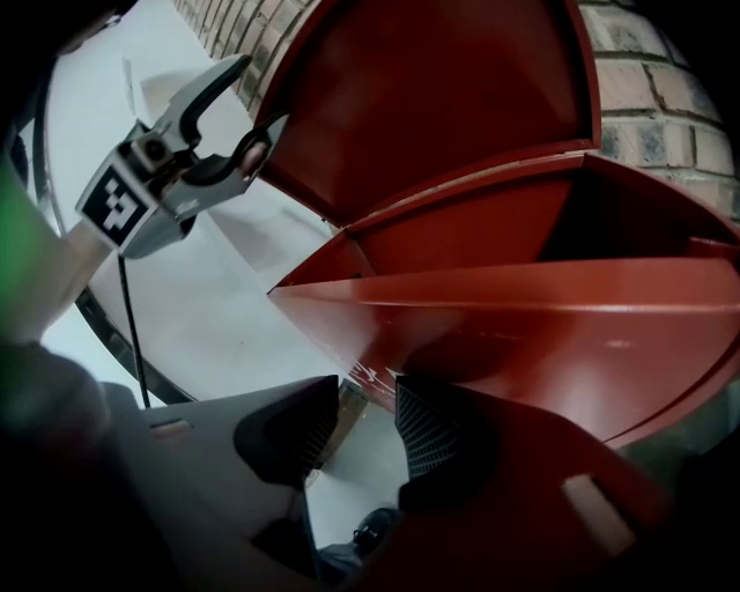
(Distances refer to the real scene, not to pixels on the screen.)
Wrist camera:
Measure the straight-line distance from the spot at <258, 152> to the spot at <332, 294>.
I'd say 5.6 inches.
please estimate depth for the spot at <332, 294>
3.5 inches, roughly.
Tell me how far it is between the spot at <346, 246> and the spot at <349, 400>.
It's about 19.3 inches.
